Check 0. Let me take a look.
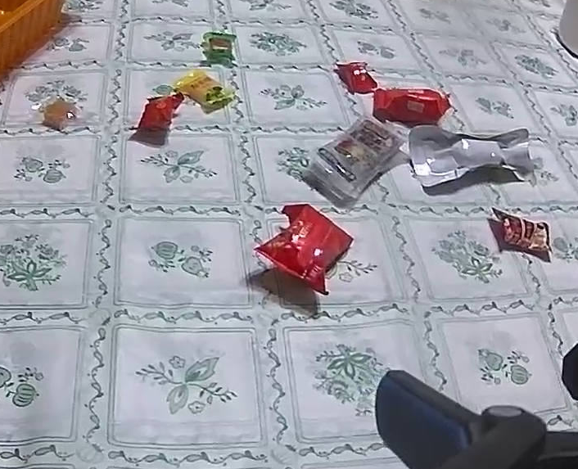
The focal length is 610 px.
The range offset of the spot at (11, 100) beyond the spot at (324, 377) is 11.6 cm.
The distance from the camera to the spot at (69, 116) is 44.9 cm.
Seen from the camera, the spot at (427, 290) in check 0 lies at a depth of 39.7 cm.
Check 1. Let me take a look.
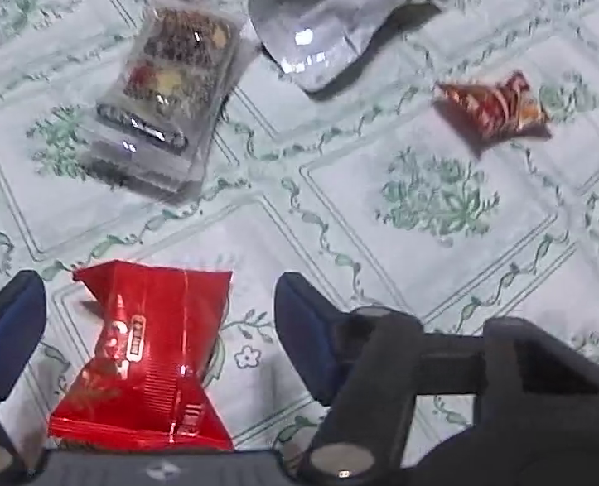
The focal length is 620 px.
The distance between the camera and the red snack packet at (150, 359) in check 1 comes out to 16.1 cm.
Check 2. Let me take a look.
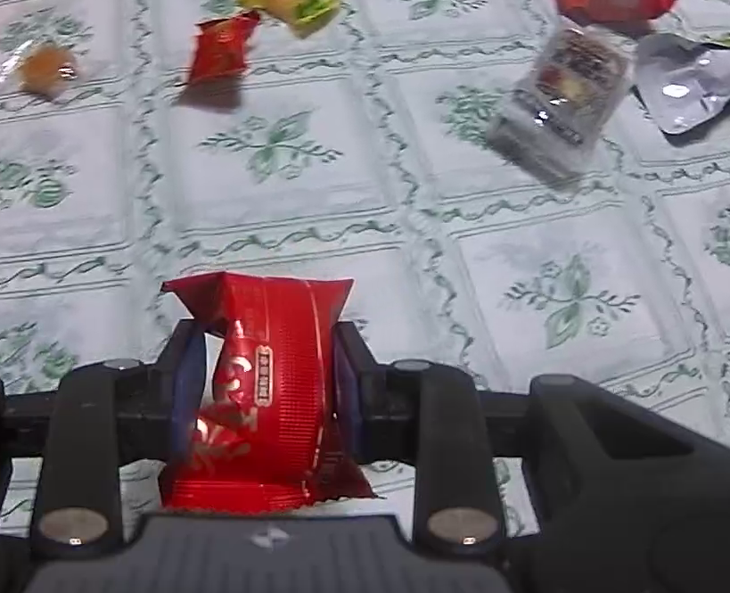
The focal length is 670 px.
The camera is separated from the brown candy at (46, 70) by 25.3 cm.
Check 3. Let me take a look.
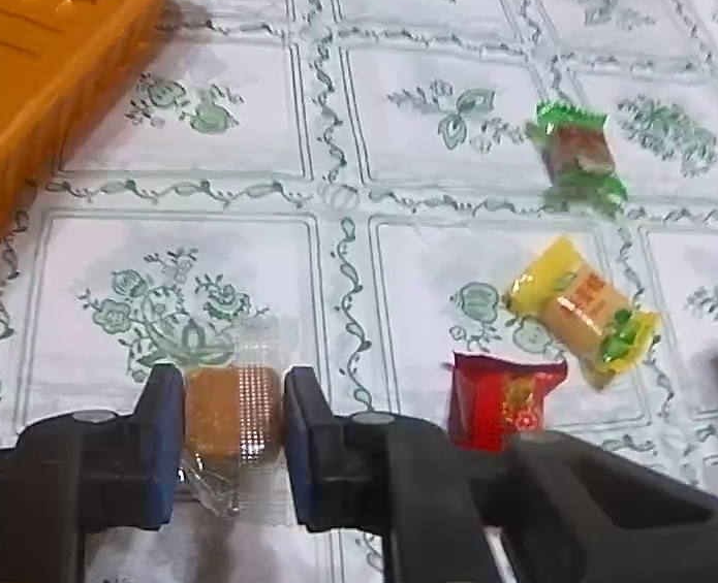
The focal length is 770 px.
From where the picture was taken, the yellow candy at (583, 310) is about 23.0 cm away.
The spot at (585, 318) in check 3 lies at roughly 22.9 cm from the camera.
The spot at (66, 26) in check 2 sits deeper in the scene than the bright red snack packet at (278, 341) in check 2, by 13.9 cm.
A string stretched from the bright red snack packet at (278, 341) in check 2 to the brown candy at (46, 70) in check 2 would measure 19.5 cm.
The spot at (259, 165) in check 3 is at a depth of 24.8 cm.
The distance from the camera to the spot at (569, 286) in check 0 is 42.3 cm.
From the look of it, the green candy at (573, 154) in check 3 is 26.4 cm from the camera.
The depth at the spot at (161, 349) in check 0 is 33.9 cm.
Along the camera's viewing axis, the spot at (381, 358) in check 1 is 9.1 cm out.
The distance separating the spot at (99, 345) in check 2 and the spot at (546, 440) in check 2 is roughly 16.8 cm.
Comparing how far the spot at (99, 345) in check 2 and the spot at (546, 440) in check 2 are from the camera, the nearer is the spot at (546, 440) in check 2.
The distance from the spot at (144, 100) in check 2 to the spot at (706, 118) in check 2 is 26.4 cm.
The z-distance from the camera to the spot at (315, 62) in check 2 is 28.5 cm.
